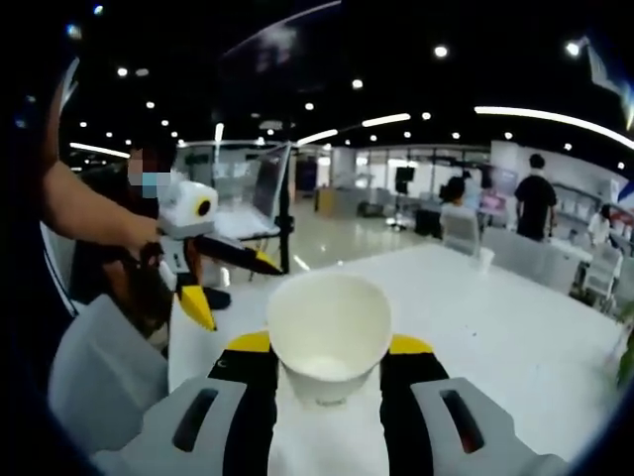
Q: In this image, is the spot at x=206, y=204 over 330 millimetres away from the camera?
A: no
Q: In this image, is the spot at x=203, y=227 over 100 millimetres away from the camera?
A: yes
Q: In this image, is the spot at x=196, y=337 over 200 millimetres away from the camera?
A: yes
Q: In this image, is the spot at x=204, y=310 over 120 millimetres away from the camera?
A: yes
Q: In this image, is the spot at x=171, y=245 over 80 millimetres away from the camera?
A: yes
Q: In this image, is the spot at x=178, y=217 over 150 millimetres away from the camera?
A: yes
